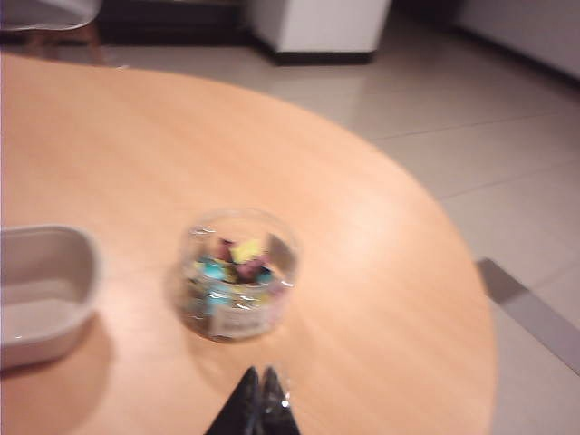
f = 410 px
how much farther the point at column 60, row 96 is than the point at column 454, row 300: 0.6 feet.
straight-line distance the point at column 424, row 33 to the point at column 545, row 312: 13.7 feet.
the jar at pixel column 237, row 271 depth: 1.2 feet.
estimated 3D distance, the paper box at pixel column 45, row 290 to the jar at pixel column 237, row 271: 0.5 feet.
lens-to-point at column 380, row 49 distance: 13.0 feet.
